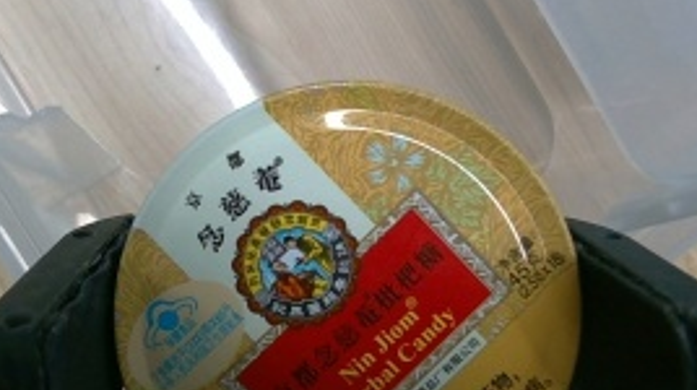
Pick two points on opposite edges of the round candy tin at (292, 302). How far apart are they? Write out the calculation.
Real size ≈ 6.4 cm
Edge pixels: (118, 302), (578, 302)
Apparent size = 578 − 118 = 460 px
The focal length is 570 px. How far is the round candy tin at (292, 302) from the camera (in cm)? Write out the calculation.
Depth = focal length × real size ÷ apparent size = 570 × 6.4 ÷ 460 = 7.9 cm
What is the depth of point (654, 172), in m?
0.241
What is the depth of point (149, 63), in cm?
21.0
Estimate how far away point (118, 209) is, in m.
0.207
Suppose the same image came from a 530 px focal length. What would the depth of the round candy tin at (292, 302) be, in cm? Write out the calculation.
Depth = focal length × real size ÷ apparent size = 530 × 6.4 ÷ 460 = 7.4 cm
